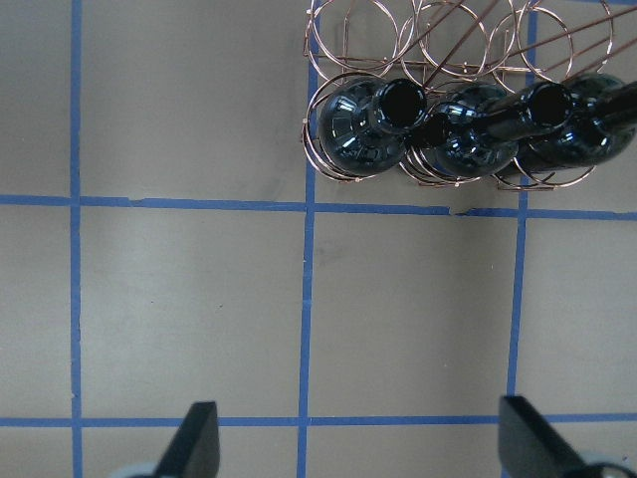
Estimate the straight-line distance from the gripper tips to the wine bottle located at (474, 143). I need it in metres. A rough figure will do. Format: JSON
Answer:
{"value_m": 0.22}
